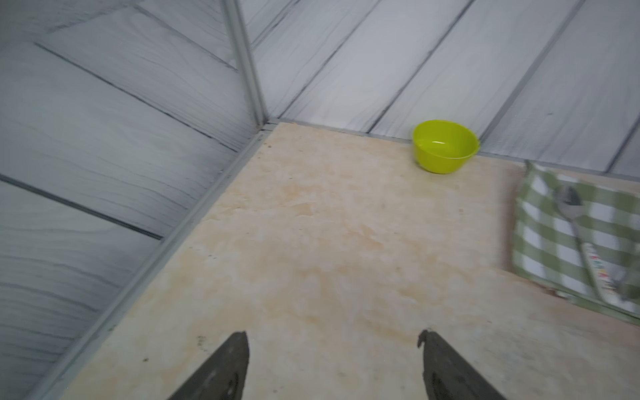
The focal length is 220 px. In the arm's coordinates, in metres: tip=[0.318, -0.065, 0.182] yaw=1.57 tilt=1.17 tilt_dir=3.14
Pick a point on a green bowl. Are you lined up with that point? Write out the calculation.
Green bowl: at (445, 145)
Where the gripper would land if lowered vertically: (327, 383)
Offset right in the image ≈ 0.228 m
Offset up in the image ≈ 0.348 m
Image right, in the arm's axes = (cos(yaw), sin(yaw)) = (cos(1.57), sin(1.57)) = (0.001, 1.000)
Image up, in the arm's axes = (-sin(yaw), cos(yaw)) = (-1.000, 0.001)
Move = offset right × image right + offset up × image up = 0.228 × (0.001, 1.000) + 0.348 × (-1.000, 0.001) = (-0.348, 0.228) m
New position = tip + move = (0.318, -0.065) + (-0.348, 0.228) = (-0.030, 0.163) m
Distance to move = √((-0.348)² + 0.228²) = 0.416 m
Lined up (within 0.02 m)? 0.416 ≥ 0.02, so no
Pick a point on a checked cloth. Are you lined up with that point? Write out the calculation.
Checked cloth: at (554, 235)
Where the gripper would land if lowered vertically: (327, 383)
Offset right in the image ≈ 0.308 m
Offset up in the image ≈ 0.152 m
Image right, in the arm's axes = (cos(yaw), sin(yaw)) = (cos(1.57), sin(1.57)) = (0.001, 1.000)
Image up, in the arm's axes = (-sin(yaw), cos(yaw)) = (-1.000, 0.001)
Move = offset right × image right + offset up × image up = 0.308 × (0.001, 1.000) + 0.152 × (-1.000, 0.001) = (-0.152, 0.308) m
New position = tip + move = (0.318, -0.065) + (-0.152, 0.308) = (0.166, 0.243) m
Distance to move = √((-0.152)² + 0.308²) = 0.343 m
Lined up (within 0.02 m)? 0.343 ≥ 0.02, so no
